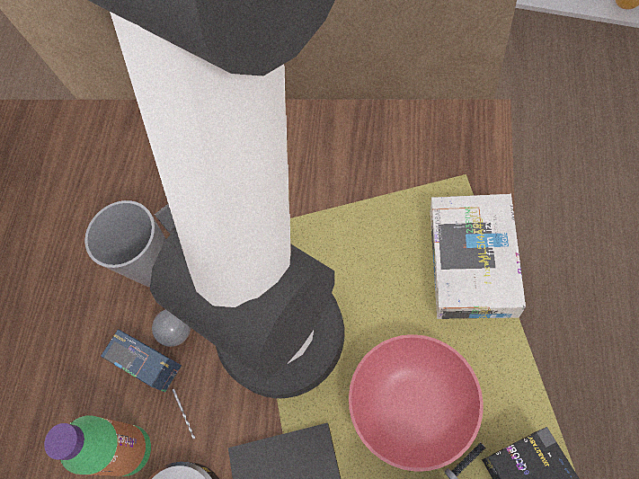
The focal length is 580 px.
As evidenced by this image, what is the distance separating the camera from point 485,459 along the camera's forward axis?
55.6 cm

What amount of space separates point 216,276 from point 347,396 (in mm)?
274

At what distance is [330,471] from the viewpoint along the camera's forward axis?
59.0 centimetres

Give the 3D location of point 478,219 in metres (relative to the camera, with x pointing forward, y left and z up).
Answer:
(0.636, -0.173, 0.022)

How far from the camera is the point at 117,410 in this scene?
0.65m

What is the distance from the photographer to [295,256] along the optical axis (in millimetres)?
465

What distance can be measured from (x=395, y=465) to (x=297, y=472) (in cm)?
10.6

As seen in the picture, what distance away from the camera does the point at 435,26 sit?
0.85 meters

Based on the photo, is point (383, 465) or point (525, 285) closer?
point (383, 465)

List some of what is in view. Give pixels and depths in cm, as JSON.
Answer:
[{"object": "bowl", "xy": [415, 403], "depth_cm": 60.7}, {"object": "bottle", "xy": [99, 447], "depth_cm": 53.3}, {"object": "box", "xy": [475, 257], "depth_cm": 62.0}]

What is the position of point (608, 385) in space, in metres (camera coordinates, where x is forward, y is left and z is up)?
(1.376, -0.674, -0.339)

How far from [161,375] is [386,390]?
24.0 cm

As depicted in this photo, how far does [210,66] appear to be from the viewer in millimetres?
263

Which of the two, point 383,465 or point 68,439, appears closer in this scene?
point 68,439

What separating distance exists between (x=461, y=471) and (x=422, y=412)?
6.5 centimetres

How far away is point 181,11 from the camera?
204 mm

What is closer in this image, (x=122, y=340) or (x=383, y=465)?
(x=383, y=465)

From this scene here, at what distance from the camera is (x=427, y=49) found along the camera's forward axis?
0.90 m
